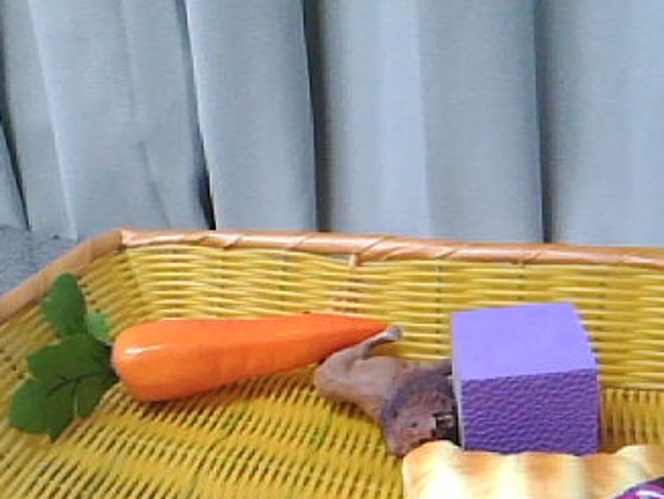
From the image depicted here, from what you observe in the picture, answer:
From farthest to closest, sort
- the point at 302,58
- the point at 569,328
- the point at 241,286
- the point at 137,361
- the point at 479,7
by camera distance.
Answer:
the point at 302,58
the point at 479,7
the point at 241,286
the point at 137,361
the point at 569,328

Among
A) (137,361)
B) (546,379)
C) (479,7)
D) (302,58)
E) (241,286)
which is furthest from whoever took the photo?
(302,58)

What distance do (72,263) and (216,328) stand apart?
0.315ft

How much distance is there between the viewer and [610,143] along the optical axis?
0.660m

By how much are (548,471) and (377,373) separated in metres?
0.126

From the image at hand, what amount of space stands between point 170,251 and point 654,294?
10.65 inches

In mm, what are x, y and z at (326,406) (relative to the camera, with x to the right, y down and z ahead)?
(-3, 80, 508)

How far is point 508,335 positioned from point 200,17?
0.339 meters

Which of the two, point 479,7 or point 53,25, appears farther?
point 53,25

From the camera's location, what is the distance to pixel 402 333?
535mm

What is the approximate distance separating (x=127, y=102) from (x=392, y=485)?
14.65 inches

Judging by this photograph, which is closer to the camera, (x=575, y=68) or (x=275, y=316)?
(x=275, y=316)

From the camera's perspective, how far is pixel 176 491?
1.458 feet

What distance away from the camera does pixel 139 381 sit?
497 mm

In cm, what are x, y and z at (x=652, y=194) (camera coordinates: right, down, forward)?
(21.3, -3.7, 65.6)

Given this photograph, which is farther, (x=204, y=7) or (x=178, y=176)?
(x=178, y=176)

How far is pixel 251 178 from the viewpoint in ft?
2.340

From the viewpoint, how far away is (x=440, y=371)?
1.558 feet

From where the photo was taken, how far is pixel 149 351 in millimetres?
497

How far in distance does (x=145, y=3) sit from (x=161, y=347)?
0.909 feet

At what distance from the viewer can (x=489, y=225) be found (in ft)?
2.255

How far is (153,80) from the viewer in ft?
2.278

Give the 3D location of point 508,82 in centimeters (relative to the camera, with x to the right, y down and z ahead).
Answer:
(11.4, -10.8, 64.9)
